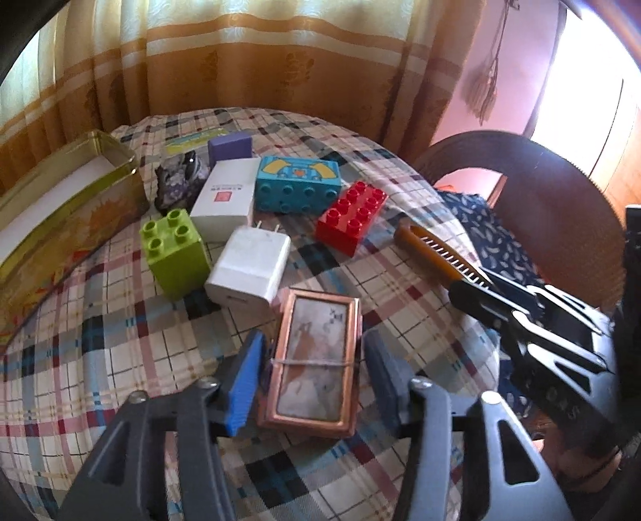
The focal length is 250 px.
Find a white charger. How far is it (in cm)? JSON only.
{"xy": [248, 269], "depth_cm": 12.9}
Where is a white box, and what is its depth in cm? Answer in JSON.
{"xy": [226, 200], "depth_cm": 15.2}
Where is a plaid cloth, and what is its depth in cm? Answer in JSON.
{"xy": [120, 321], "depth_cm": 11.5}
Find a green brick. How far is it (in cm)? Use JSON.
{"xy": [174, 253], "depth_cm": 10.8}
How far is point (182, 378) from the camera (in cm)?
10.6
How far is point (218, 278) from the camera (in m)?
0.122
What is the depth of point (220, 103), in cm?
37.8
